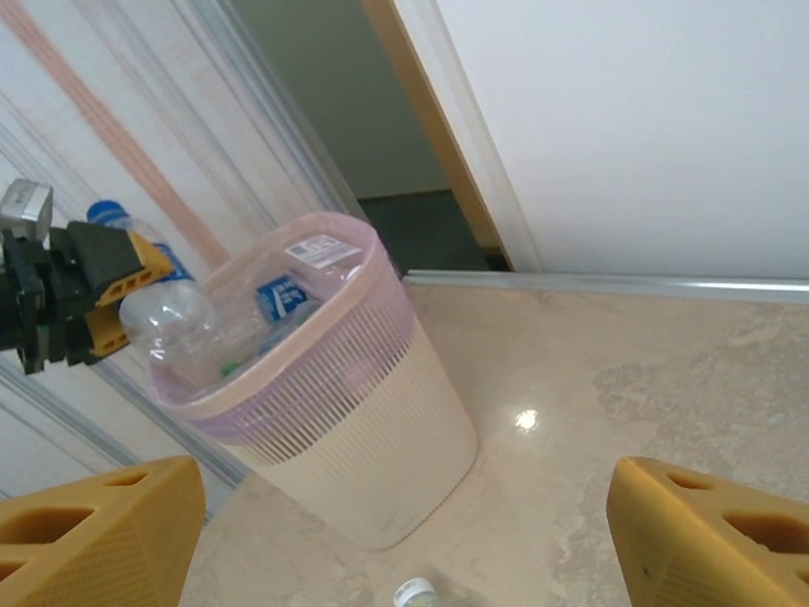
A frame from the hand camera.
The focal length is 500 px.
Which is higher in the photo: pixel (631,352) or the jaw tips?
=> pixel (631,352)
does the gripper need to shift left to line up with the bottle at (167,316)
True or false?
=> true
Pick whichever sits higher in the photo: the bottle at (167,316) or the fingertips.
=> the bottle at (167,316)
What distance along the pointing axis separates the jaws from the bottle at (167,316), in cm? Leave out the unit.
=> 25
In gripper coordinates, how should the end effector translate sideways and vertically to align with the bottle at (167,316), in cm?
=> 17 left / 10 down
